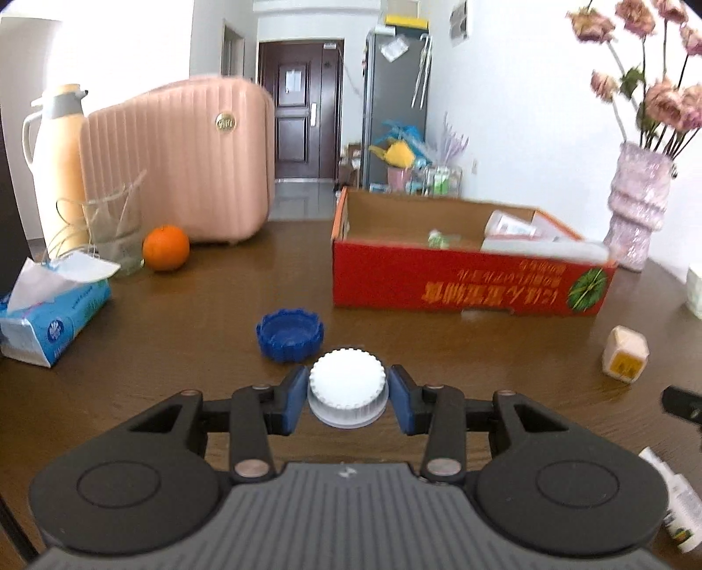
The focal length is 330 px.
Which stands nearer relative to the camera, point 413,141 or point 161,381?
point 161,381

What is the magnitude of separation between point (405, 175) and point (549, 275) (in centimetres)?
217.5

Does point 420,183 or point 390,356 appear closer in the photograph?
point 390,356

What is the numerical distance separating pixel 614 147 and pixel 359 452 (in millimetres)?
1033

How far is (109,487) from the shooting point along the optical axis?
0.042 meters

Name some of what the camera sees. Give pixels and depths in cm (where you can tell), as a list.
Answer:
- tissue pack (53,325)
- suitcase (184,158): 36.4 cm
- orange (166,247): 35.0 cm

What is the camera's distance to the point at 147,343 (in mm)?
251

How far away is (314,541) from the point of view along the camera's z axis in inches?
1.58

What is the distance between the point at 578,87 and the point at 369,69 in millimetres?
2127

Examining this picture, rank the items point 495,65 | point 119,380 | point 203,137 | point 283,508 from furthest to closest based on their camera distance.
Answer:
1. point 495,65
2. point 203,137
3. point 119,380
4. point 283,508

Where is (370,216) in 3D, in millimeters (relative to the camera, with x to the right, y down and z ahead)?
(31, -114, 487)

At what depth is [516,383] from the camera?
228 millimetres

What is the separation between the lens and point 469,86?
1618 mm

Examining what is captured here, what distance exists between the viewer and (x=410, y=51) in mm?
2245

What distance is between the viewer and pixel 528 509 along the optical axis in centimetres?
4.3

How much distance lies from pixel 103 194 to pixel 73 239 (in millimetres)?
108

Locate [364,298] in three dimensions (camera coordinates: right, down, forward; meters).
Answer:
(0.014, 0.006, 0.309)

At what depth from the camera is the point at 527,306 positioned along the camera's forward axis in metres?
0.308
